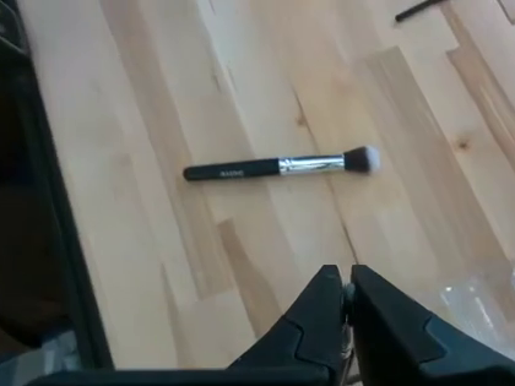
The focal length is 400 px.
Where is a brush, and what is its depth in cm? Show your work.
Location: (358, 161)
Edges: (187, 167), (379, 159)
Size in pixels = √((379 - 187)² + (167 - 159)²) = 192 px
Actual size ≈ 13.6 cm
Depth = focal length × actual size / size in pixels = 400 × 13.6 / 192 = 28.3 cm
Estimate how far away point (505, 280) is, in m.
0.27
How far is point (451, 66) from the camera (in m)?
0.30
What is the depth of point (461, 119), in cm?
29.4
